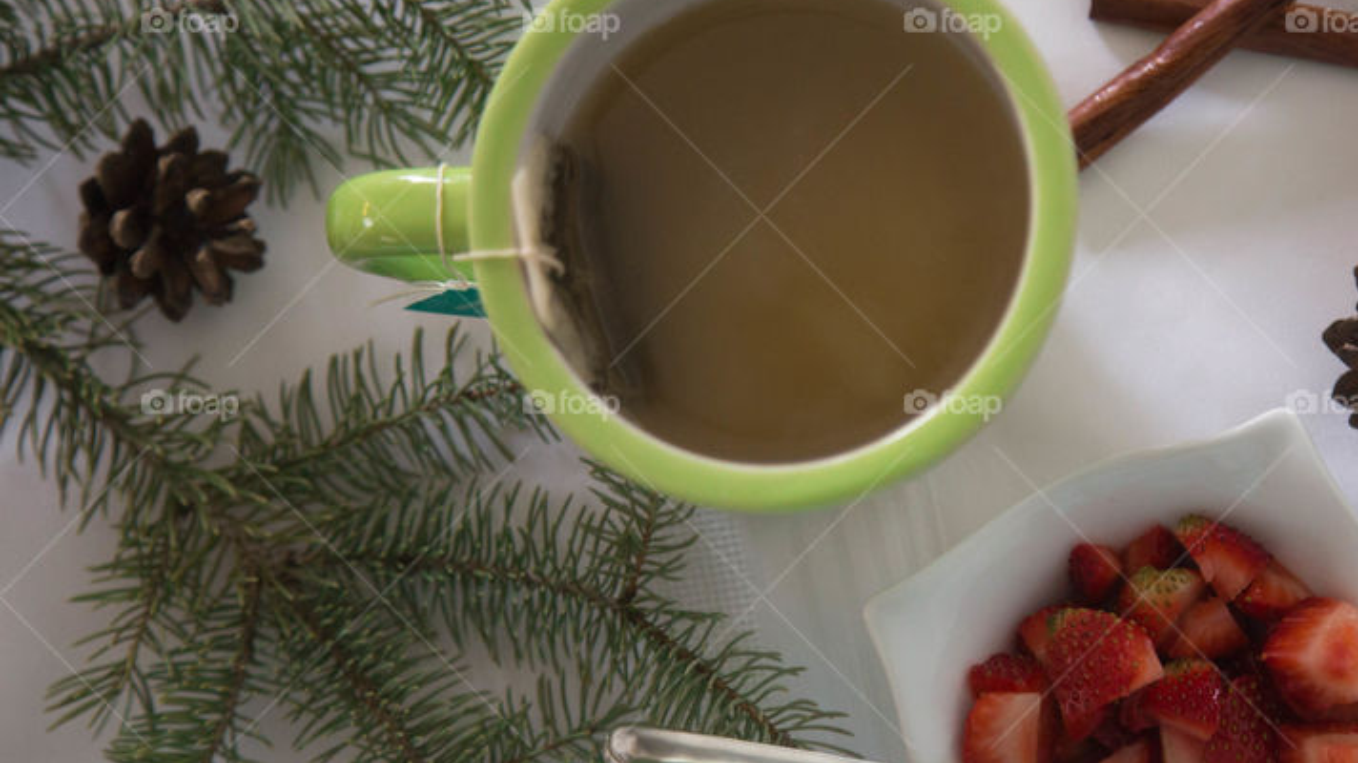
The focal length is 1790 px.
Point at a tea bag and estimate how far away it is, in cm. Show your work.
Pixel: (561, 266)
Edges: (536, 136), (607, 395)
Size in the image = √((607 - 536)² + (395 - 136)²) = 269 px
Real size ≈ 4.8 cm
Depth = focal length × real size / size in the image = 1790 × 4.8 / 269 = 31.9 cm
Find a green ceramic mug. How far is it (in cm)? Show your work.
Pixel: (550, 81)
Edges: (327, 224), (1070, 172)
Size in the image = √((1070 - 327)² + (224 - 172)²) = 745 px
Real size ≈ 13.0 cm
Depth = focal length × real size / size in the image = 1790 × 13.0 / 745 = 31.2 cm
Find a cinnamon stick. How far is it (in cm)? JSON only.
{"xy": [1275, 31], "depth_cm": 41.3}
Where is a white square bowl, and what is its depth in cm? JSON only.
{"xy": [1025, 577], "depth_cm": 38.5}
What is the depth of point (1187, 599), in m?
0.380
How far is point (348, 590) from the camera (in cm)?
40.1
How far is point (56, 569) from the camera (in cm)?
42.5
